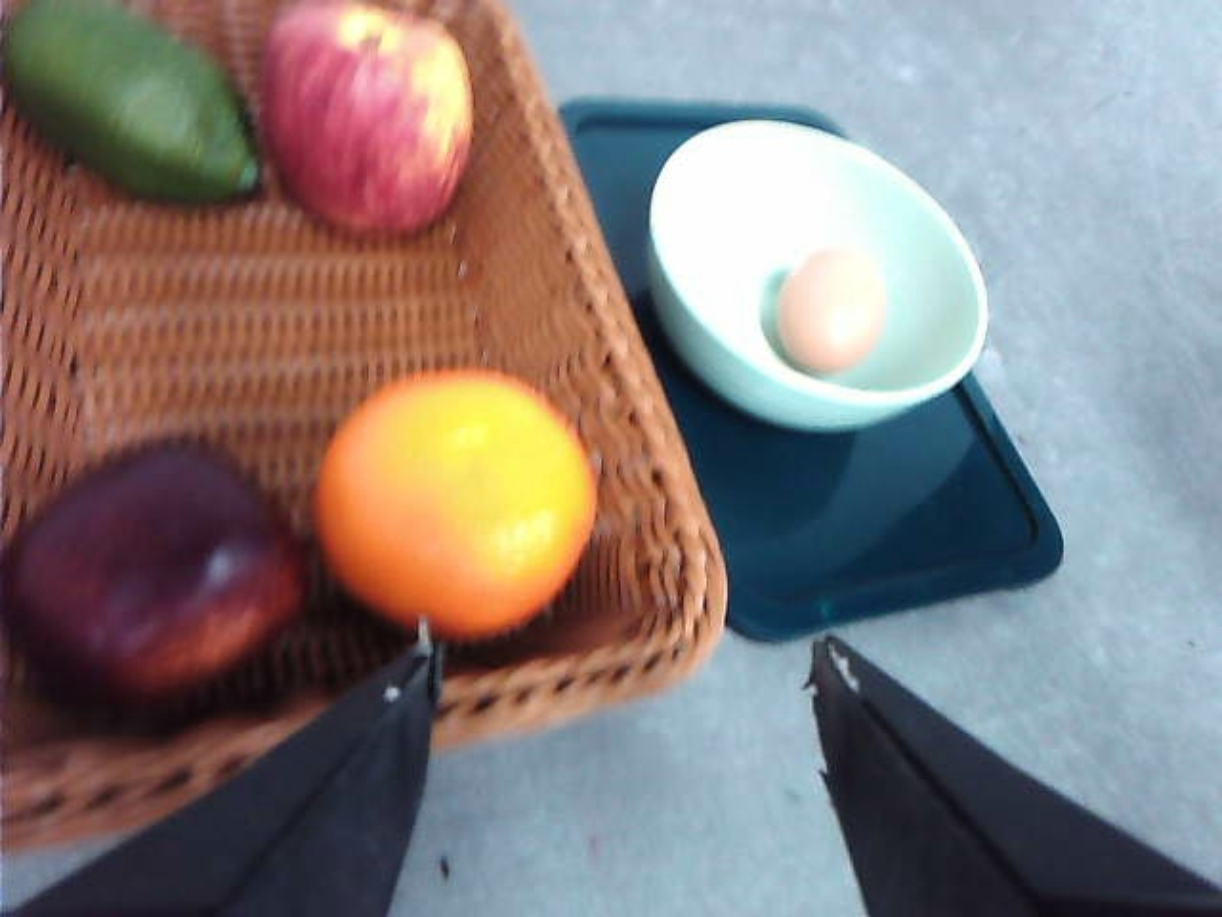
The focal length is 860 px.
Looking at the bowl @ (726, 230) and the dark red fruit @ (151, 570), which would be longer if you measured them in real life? bowl
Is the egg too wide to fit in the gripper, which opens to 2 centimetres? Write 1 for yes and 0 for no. 1
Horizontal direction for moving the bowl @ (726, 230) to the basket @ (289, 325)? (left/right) left
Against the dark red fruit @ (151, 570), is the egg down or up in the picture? up
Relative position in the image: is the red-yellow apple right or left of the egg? left
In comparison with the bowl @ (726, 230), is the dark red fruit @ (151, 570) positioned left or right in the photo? left
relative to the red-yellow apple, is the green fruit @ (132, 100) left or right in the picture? left
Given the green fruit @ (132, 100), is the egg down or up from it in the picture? down
